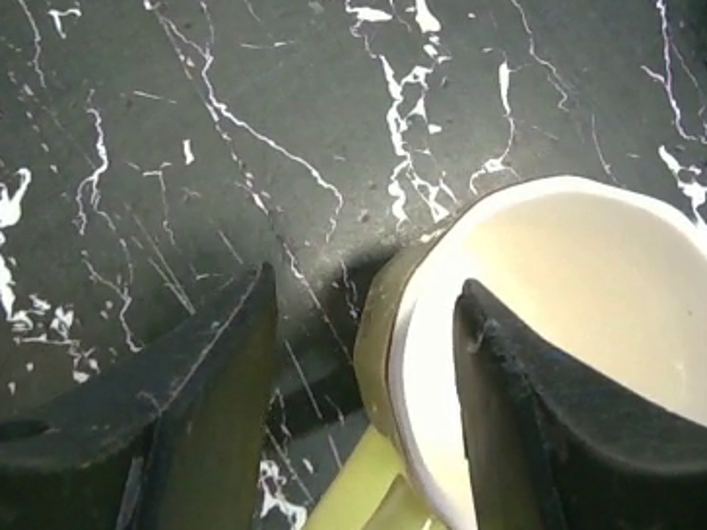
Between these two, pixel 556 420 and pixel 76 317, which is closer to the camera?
pixel 556 420

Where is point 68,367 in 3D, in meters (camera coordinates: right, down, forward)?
(-0.094, 0.033, 0.256)

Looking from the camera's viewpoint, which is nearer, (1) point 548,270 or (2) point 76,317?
(1) point 548,270

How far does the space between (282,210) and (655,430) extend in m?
0.200

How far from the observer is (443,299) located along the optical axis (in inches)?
6.26

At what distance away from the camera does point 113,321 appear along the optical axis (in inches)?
10.16

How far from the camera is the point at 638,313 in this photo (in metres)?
0.172

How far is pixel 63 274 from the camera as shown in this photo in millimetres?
257

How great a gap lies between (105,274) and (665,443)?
0.714ft

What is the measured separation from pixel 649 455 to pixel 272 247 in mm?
205

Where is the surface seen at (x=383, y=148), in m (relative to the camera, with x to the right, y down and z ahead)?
(0.011, -0.042, 0.271)

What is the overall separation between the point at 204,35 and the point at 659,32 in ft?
0.566

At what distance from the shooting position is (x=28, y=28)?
0.259m

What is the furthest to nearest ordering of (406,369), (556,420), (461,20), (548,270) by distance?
(461,20) > (548,270) > (406,369) > (556,420)

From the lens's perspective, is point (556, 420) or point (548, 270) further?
point (548, 270)

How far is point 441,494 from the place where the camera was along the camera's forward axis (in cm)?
15.3

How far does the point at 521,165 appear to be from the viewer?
27.6cm

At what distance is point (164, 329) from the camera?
0.853 feet

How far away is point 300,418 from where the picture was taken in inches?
10.38

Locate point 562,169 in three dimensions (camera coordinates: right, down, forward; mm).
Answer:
(77, -35, 278)

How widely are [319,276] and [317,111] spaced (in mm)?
59

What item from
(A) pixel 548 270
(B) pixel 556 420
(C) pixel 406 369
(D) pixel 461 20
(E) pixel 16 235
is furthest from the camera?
(D) pixel 461 20

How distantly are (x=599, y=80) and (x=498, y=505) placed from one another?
0.227m
